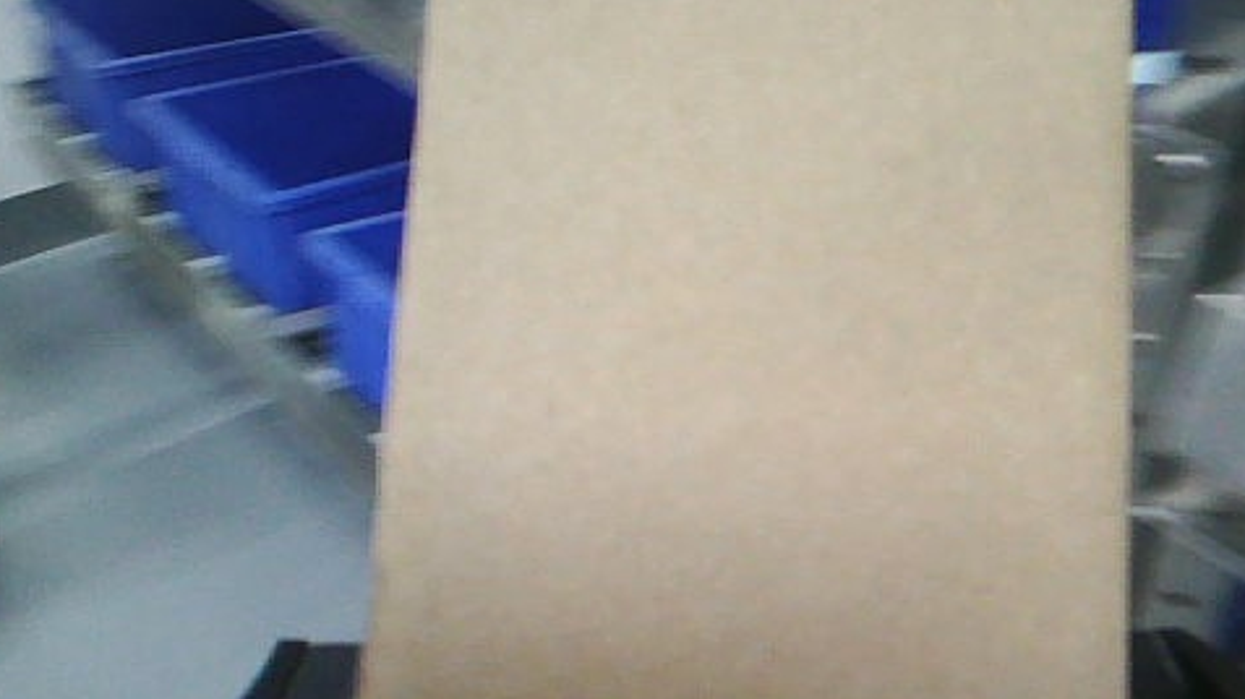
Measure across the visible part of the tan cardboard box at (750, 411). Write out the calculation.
Physical size ~ 4.9 cm
Endpoints: (392, 409), (1125, 415)
Apparent size = sqrt((1125 - 392)**2 + (415 - 409)**2) = 733 px
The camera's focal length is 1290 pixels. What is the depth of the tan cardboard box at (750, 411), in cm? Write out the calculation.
Distance from the camera = focal length * physical size / apparent size = 1290 * 4.9 / 733 = 8.6 cm
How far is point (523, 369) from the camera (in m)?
0.086
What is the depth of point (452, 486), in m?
0.085
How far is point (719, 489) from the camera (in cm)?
8.6
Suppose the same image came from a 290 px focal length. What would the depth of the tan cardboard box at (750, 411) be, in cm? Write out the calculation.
Distance from the camera = focal length * physical size / apparent size = 290 * 4.9 / 733 = 1.9 cm
